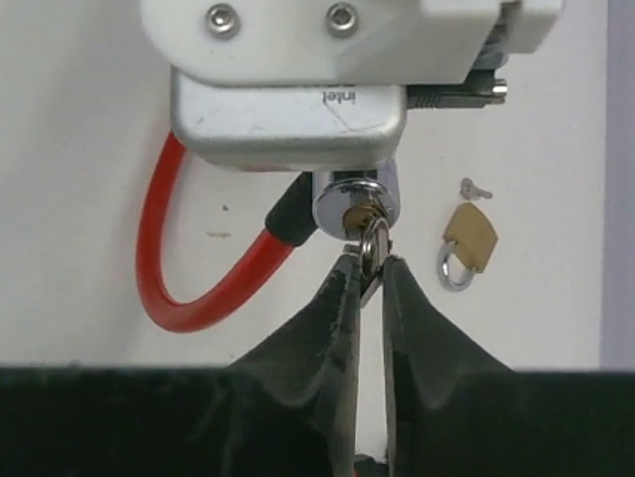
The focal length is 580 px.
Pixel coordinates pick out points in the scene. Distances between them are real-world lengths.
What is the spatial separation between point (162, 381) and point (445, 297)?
44.4 centimetres

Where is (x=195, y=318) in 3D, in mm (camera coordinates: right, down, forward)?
(-47, 31, 235)

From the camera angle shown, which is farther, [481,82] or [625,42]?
[625,42]

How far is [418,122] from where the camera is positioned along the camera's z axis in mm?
466

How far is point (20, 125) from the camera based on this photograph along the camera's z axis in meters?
0.292

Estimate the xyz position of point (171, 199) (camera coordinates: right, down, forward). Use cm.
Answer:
(-8.1, -2.2, 33.3)

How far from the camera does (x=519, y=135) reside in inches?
21.95

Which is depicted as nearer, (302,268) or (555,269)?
(302,268)

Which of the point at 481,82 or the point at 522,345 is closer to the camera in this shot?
the point at 481,82

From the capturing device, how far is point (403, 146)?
45.1 centimetres

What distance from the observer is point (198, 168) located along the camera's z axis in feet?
1.134

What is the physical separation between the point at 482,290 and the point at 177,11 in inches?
17.26

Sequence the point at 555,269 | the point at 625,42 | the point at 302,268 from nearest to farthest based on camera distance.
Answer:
the point at 302,268, the point at 555,269, the point at 625,42

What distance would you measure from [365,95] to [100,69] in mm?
260

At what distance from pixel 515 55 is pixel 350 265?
514mm

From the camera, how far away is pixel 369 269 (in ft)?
0.492

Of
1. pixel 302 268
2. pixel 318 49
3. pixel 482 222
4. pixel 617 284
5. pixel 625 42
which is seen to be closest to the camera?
pixel 318 49

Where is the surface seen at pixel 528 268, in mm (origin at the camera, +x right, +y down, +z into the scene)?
(203, 29, 542)

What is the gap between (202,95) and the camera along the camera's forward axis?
0.332 ft

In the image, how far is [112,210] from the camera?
314mm

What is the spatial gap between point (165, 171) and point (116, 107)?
0.043m

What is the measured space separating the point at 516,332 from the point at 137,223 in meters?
0.354

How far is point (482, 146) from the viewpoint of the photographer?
1.701ft
